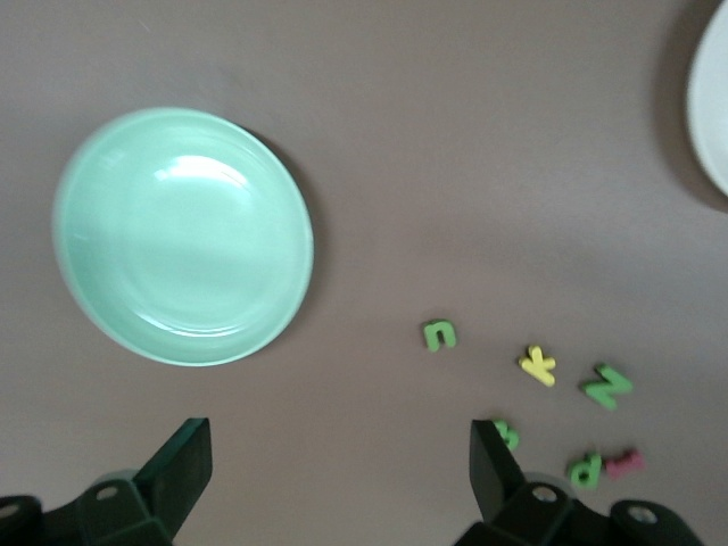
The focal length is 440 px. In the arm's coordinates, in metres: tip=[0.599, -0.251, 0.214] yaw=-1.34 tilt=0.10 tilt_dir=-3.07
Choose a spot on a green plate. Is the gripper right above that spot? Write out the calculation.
Green plate: at (183, 238)
Where the gripper would land: (359, 304)
Offset right in the image ≈ -0.142 m
Offset up in the image ≈ 0.060 m
Image right, in the arm's axes = (cos(yaw), sin(yaw)) = (cos(-1.34), sin(-1.34)) = (0.229, -0.973)
Image up, in the arm's axes = (-sin(yaw), cos(yaw)) = (0.973, 0.229)
Move = offset right × image right + offset up × image up = -0.142 × (0.229, -0.973) + 0.060 × (0.973, 0.229) = (0.026, 0.152) m
New position = tip + move = (0.599, -0.251) + (0.026, 0.152) = (0.625, -0.099) m
Length of the move = √(0.026² + 0.152²) = 0.154 m
Lined up (within 0.02 m)? 0.154 ≥ 0.02, so no
